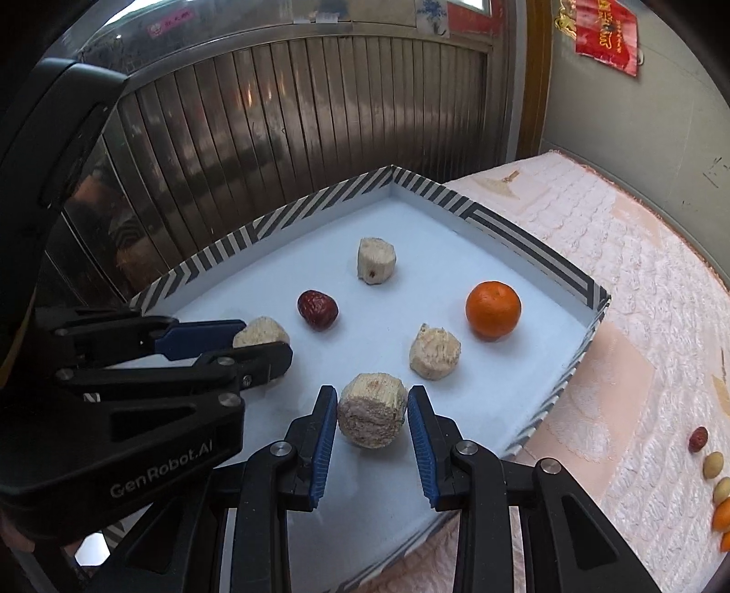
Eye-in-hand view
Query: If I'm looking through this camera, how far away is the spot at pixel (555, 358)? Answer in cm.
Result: Around 14.9 centimeters.
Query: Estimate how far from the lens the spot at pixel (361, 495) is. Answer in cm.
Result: Around 11.6 centimeters.
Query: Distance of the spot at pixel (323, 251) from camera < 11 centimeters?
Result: No.
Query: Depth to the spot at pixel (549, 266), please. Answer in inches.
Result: Around 6.6 inches.
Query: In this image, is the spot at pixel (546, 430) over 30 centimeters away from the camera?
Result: No.
